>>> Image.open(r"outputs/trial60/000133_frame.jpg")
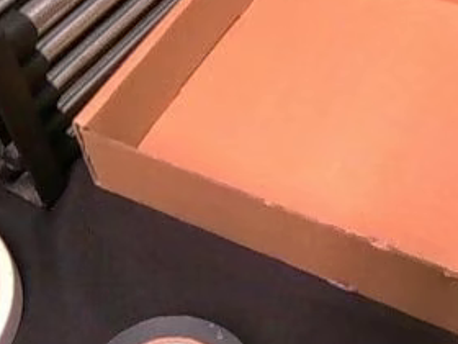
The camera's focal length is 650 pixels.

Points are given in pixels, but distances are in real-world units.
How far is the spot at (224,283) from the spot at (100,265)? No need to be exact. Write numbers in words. Five centimetres.
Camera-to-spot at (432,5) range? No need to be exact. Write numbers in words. Thirty-six centimetres.
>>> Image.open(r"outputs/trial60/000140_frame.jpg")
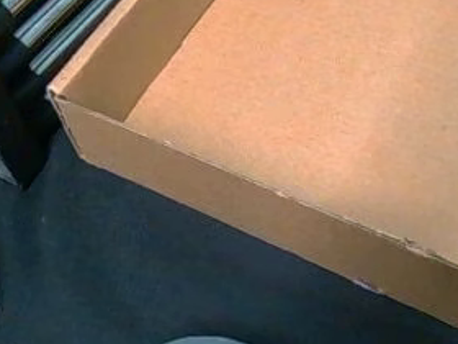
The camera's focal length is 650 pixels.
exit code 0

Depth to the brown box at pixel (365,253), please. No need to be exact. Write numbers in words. Nineteen centimetres.
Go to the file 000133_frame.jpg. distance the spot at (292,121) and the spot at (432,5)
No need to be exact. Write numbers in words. Twelve centimetres.
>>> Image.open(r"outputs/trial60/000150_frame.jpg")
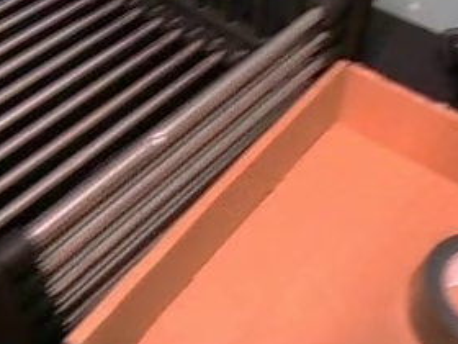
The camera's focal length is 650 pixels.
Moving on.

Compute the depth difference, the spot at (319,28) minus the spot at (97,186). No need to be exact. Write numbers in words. Eight centimetres.
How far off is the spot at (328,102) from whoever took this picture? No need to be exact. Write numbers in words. Thirty-three centimetres.
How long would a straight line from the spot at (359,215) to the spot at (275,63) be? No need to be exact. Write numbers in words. Nine centimetres.
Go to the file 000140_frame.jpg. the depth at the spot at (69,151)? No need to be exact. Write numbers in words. Twenty-five centimetres.
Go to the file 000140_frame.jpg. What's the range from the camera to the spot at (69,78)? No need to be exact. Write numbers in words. Twenty-two centimetres.
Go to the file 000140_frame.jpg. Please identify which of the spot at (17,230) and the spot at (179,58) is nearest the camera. The spot at (17,230).
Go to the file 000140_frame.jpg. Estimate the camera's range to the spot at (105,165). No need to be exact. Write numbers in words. Twenty-four centimetres.
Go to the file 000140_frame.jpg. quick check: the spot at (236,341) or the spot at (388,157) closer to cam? The spot at (236,341).
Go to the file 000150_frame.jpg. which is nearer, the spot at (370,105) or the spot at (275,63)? The spot at (275,63).
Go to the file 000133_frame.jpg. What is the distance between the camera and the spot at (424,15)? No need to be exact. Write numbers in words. Thirty-five centimetres.
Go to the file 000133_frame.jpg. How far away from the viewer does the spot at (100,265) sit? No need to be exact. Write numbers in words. Twenty-six centimetres.
